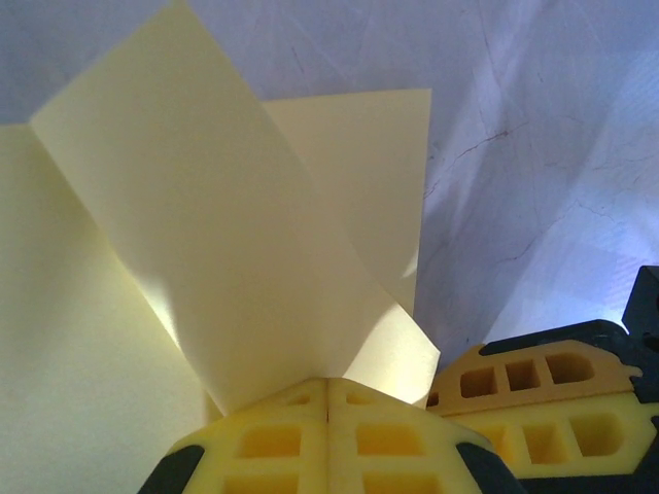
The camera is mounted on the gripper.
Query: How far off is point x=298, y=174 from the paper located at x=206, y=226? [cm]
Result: My estimate is 1.9 cm.
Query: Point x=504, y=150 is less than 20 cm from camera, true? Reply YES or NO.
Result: YES.
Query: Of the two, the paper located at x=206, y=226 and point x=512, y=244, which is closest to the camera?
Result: The paper located at x=206, y=226 is nearer the lens.
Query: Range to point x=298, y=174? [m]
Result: Point x=298, y=174 sits about 0.071 m away.
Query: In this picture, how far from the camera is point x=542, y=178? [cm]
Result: It's about 14.4 cm away.
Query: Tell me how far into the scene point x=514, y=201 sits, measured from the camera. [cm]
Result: About 13.4 cm from the camera.
